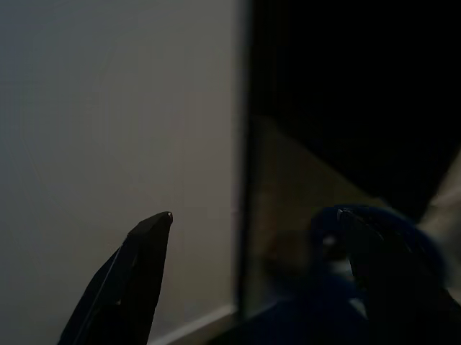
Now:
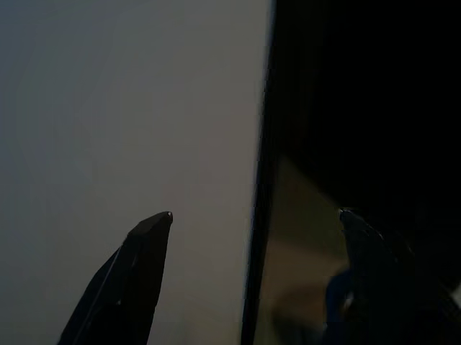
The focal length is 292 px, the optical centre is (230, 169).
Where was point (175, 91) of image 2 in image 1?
[145, 23]
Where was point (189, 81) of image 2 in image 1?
[159, 10]
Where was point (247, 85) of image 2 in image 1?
[222, 13]
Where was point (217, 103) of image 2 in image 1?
[192, 36]
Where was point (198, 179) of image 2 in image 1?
[180, 122]
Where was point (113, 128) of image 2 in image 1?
[81, 69]
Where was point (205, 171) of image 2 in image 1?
[187, 113]
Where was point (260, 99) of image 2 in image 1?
[237, 29]
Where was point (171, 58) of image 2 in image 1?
out of view
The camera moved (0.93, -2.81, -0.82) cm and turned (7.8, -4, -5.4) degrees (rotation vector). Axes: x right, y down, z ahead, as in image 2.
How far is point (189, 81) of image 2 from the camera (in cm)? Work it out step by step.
In image 1: (159, 10)
Lens distortion: small
Without the rotation = (159, 10) rotated by (-7.8, 4, 5.4) degrees = (196, 55)
Parallax in y = 55 - 81 = -26 px
Pixels from centre = 55 - 169 = -114 px
Depth = (focal length * move down - pixels from centre * move ahead) / parallax = (292 * (-2.81) - (-114) * (-0.82)) / (-26) = (-820.52 - 93.48) / (-26) = -914 / (-26) = 35.2 cm
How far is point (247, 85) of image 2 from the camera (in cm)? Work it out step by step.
In image 1: (222, 13)
Lens distortion: small
Without the rotation = (222, 13) rotated by (-7.8, 4, 5.4) degrees = (254, 61)
Parallax in y = 61 - 85 = -24 px
Pixels from centre = 61 - 169 = -108 px
Depth = (focal length * move down - pixels from centre * move ahead) / parallax = (292 * (-2.81) - (-108) * (-0.82)) / (-24) = (-820.52 - 88.56) / (-24) = -909.08 / (-24) = 37.9 cm
